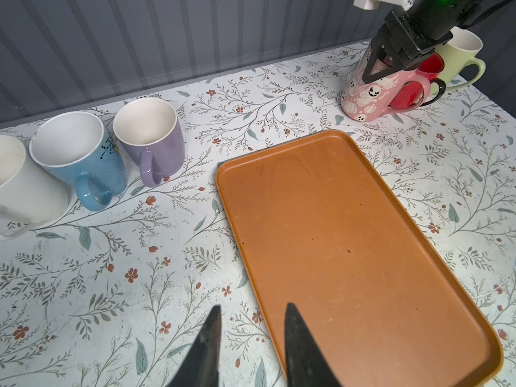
- Would you say the tray @ <338, 253> is less than 0.2 meters from the gripper's fingertips? Write 1 for yes and 0 for no.
- 0
- Looking at the fingertips, which is closer: the purple mug @ <146, 124> or the handle @ <89, 196>?
- The handle.
